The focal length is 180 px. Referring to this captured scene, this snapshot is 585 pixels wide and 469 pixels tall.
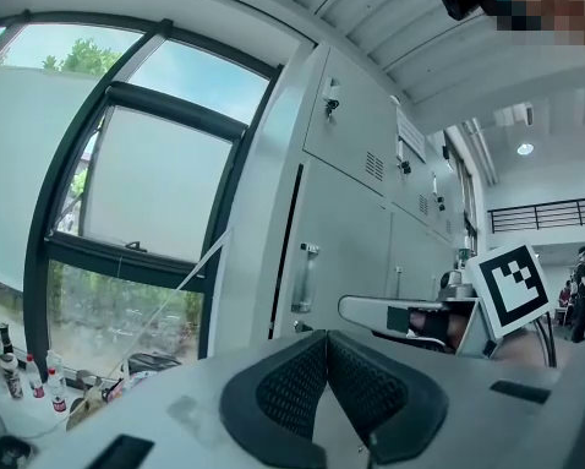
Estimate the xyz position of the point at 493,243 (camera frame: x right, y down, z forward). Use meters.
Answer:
(5.735, 0.198, 3.483)

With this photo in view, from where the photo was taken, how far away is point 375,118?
463 millimetres

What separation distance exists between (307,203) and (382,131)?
14.91 inches

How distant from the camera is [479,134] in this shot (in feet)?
9.273

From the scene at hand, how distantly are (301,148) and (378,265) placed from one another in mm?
307

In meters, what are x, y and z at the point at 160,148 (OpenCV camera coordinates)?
(-0.744, -0.474, 0.900)

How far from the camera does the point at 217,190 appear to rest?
0.967 m

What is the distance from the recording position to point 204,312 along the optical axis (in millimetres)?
811

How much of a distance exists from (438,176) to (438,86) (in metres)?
1.283

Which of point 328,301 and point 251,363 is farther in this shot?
point 328,301

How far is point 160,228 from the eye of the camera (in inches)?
36.82

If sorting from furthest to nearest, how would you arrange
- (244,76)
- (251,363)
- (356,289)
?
1. (244,76)
2. (356,289)
3. (251,363)

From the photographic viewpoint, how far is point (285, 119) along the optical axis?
0.409m

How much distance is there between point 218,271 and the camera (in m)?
0.843

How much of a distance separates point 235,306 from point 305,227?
242mm

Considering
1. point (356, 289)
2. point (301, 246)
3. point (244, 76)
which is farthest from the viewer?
point (244, 76)

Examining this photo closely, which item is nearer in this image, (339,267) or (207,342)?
(339,267)

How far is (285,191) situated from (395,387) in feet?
0.975

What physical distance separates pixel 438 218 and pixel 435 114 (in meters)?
1.344

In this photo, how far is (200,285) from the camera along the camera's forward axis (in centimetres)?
82.6

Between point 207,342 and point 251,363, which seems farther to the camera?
point 207,342

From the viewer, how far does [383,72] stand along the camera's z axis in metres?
1.184

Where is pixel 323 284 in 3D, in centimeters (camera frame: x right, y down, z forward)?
(5.4, 9.0, 31.9)
